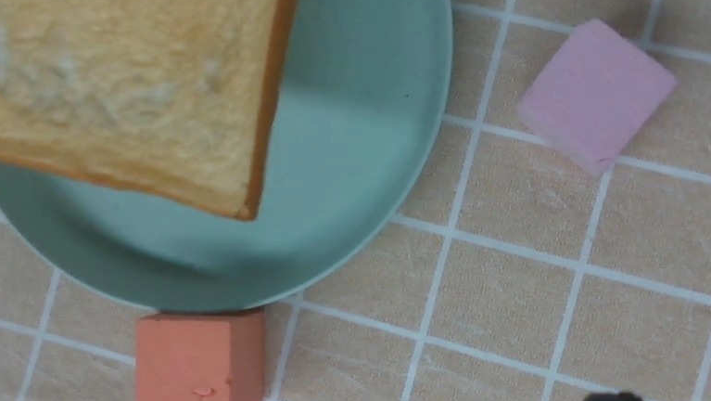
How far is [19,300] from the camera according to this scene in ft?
1.101

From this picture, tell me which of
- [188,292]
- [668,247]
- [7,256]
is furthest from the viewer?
[7,256]

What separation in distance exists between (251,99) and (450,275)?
109 mm

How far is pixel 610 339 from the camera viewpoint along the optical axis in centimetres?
28.9

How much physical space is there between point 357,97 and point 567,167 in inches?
3.14

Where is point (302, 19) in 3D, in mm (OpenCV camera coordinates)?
(-19, -66, 315)

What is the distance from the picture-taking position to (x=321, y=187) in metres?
0.311

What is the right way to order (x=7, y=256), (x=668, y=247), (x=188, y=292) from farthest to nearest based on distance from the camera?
(x=7, y=256)
(x=188, y=292)
(x=668, y=247)

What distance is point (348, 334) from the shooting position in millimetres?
308

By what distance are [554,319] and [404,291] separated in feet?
0.179

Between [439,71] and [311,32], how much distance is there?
5.4cm

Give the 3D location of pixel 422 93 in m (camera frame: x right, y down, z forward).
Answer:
(0.024, -0.038, 0.299)

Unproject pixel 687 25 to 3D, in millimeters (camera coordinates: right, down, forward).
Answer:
(113, -60, 289)

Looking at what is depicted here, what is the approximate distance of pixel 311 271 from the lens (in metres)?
0.297

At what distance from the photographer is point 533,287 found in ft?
0.970

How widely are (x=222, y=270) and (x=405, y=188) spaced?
0.079 meters

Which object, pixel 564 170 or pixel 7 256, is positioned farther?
pixel 7 256

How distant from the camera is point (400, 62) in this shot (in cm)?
30.6

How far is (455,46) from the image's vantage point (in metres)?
0.305

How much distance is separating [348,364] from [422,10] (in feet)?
0.426

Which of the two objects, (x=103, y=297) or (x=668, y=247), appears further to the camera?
(x=103, y=297)

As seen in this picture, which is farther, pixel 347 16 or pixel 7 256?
pixel 7 256

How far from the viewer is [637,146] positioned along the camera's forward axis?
291 mm
